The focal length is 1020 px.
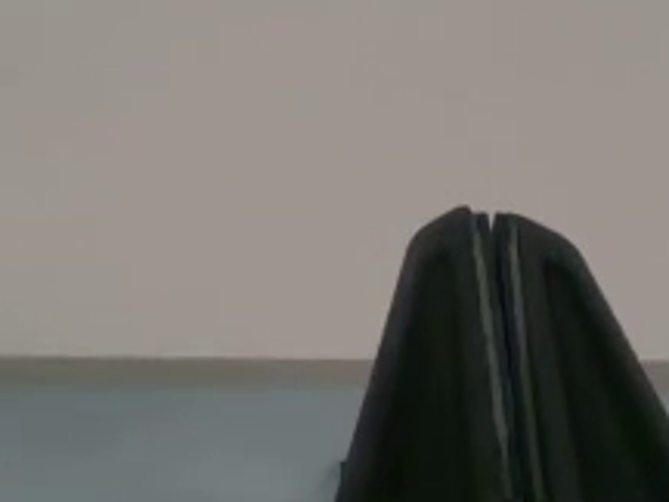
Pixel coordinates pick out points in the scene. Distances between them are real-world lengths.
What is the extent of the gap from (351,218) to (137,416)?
4.51 inches

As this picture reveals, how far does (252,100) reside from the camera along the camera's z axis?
1.507 feet

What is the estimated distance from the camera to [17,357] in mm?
373

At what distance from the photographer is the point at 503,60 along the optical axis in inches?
18.73

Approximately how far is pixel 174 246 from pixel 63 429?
0.277 feet

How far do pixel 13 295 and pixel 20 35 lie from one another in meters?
0.162

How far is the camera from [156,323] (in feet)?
1.247

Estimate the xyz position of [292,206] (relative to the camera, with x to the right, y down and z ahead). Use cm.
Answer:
(-1.7, -1.8, 41.7)

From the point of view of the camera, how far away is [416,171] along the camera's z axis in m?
0.427

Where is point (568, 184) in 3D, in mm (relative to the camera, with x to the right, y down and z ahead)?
(99, -28, 420)

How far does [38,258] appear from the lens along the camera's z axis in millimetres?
402

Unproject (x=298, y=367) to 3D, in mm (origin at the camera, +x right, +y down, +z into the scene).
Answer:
(-13, 43, 371)

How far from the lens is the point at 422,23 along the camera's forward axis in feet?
1.624

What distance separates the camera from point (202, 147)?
1.445 feet

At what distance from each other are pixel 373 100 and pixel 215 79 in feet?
0.242

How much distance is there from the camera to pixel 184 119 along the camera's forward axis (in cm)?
45.3
